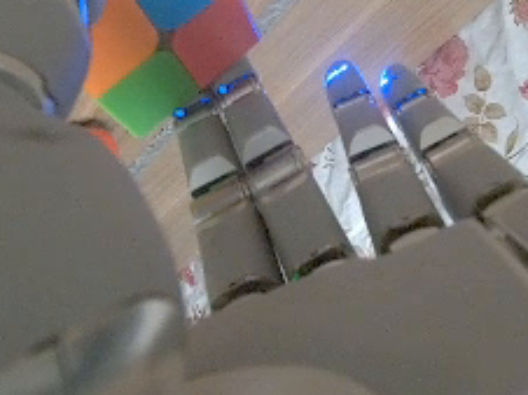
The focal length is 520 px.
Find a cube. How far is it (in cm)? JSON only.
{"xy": [157, 87], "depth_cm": 15.4}
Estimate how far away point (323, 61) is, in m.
0.43
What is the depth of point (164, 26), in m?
0.14
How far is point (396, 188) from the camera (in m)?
0.12
